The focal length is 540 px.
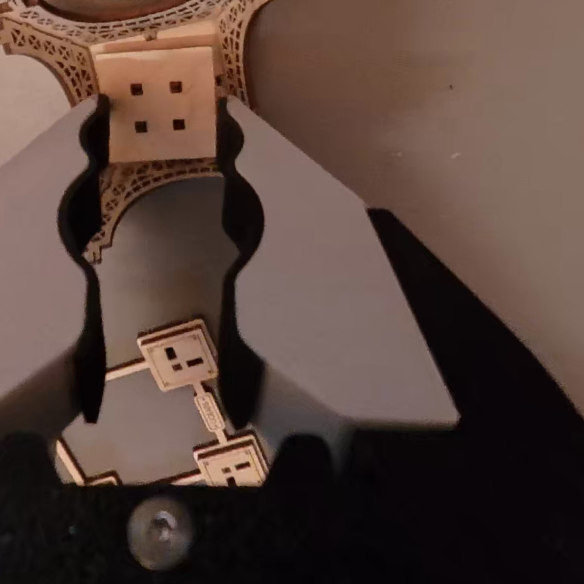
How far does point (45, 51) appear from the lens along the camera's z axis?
0.391ft

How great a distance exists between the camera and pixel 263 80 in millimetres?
155

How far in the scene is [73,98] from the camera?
13.4 cm

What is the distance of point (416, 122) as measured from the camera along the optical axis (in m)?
0.173

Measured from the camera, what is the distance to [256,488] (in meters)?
0.061

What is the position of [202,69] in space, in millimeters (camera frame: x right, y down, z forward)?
(-23, -60, 135)

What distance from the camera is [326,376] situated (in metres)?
0.076

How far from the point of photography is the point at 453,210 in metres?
0.195

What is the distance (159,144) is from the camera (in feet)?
0.473

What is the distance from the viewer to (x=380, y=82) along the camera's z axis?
163 millimetres
